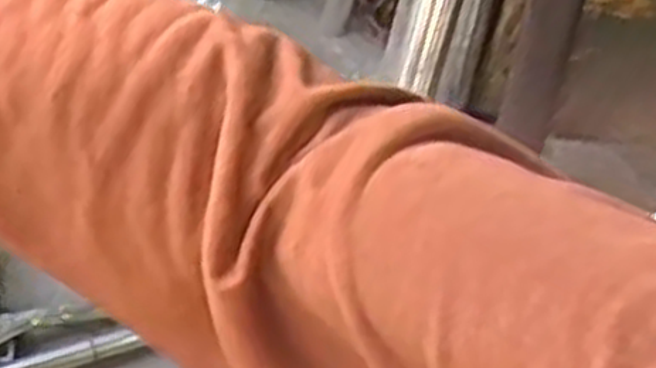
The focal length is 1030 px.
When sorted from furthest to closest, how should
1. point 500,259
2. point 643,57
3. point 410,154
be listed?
1. point 643,57
2. point 410,154
3. point 500,259

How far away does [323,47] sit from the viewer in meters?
1.17

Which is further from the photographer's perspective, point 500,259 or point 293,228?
point 293,228

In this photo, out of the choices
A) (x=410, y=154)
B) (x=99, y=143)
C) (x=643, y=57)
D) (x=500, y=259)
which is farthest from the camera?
(x=643, y=57)

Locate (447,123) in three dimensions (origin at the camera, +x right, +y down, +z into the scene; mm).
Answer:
(36, -19, 330)

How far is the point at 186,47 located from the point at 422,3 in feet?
1.88

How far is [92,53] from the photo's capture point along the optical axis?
0.33 meters

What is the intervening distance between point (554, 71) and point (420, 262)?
84.3 centimetres

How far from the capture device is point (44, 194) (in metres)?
0.36

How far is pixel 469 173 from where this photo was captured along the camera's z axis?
303 millimetres

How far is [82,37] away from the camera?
1.100 ft

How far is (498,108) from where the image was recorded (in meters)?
1.11

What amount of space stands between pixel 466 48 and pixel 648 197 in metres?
0.27

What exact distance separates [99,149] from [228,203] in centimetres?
5.0

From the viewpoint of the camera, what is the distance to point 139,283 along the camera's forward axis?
36.7 centimetres

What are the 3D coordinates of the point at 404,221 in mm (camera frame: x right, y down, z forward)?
(21, 10, 293)

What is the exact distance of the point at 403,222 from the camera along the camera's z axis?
0.961 ft

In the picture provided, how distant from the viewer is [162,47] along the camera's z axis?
1.092ft

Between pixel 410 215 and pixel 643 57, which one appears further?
pixel 643 57

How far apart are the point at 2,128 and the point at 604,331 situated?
0.20 metres

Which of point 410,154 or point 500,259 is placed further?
point 410,154

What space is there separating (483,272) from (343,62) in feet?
2.94

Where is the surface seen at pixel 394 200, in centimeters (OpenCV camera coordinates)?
(1.8, 0.5, 29.8)
